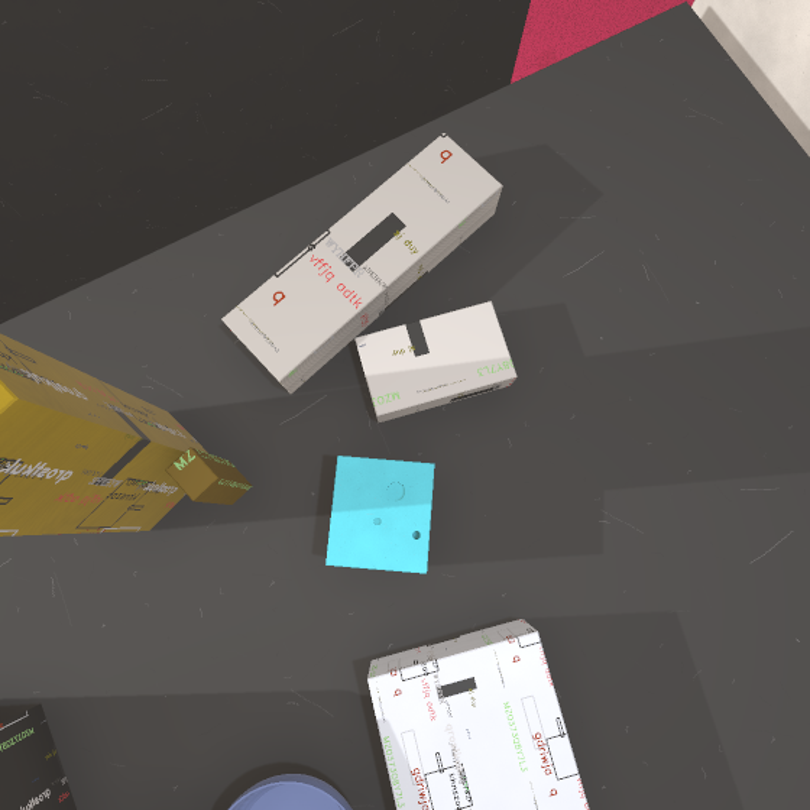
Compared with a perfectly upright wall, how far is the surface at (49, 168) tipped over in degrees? 0 degrees
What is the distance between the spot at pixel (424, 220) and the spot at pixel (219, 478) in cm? 24.4 cm
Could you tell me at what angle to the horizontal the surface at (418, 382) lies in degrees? 0 degrees
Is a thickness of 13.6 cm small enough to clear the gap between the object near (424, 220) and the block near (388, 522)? no
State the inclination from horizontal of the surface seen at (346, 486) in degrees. 0 degrees
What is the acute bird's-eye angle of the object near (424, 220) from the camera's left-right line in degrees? 44 degrees
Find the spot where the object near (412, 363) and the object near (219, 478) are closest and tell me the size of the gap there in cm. 10.8 cm
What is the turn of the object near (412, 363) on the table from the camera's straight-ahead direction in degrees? 72 degrees
